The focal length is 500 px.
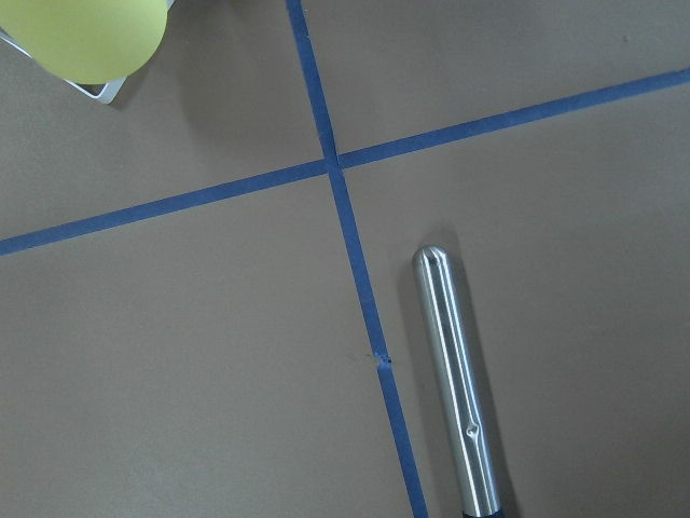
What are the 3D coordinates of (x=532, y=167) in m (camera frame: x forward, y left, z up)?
(0.332, -0.123, 0.062)

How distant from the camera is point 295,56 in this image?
0.330 m

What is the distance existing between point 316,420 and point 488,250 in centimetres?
16.3

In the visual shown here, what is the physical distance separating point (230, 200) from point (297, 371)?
0.406 feet

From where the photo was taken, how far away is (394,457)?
341 mm

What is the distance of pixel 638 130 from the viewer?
0.330 meters

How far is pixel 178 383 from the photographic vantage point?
1.118ft

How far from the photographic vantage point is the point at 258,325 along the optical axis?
33.8cm

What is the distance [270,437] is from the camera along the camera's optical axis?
34.2cm

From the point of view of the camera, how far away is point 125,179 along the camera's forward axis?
1.099ft

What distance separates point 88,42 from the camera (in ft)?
0.749

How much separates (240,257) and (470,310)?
158 mm

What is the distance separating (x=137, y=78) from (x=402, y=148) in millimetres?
182

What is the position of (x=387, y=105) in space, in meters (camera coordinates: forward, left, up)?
(0.331, -0.028, 0.103)

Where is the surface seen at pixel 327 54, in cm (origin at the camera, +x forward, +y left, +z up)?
(33.0, 1.2, 13.6)

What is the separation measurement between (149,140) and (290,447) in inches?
8.93

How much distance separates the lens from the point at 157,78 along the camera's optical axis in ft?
1.088

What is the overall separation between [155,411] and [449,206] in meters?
0.242
